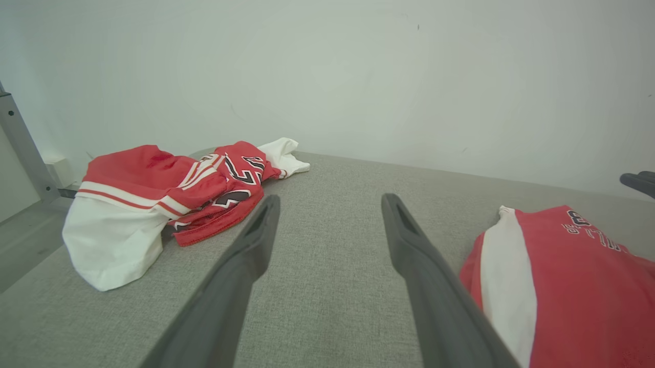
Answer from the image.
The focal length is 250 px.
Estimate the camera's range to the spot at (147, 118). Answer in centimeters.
About 63.4 cm.
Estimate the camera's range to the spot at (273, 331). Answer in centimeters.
About 18.1 cm.
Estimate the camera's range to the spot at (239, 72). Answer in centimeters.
About 56.9 cm.
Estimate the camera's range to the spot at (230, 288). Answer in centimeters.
About 6.6 cm.
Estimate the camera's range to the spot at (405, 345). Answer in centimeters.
About 17.9 cm.
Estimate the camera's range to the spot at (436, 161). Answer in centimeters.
About 62.3 cm.
